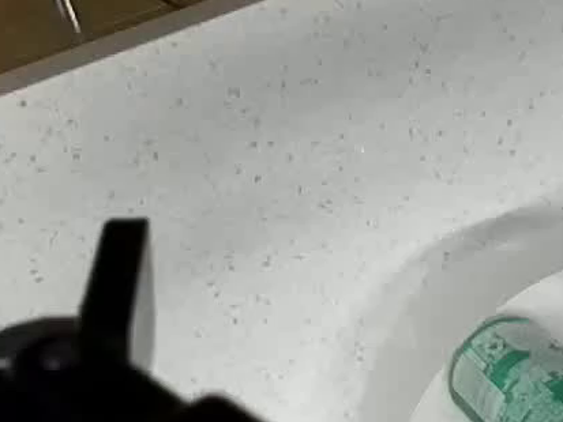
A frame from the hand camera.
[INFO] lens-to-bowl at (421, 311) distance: 48.1 cm.
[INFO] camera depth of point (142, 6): 60.7 cm.
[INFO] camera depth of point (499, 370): 45.7 cm.
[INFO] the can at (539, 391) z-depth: 43.6 cm.
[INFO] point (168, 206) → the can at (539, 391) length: 17.6 cm.
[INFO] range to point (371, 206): 45.2 cm.
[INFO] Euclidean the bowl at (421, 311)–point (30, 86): 21.4 cm.
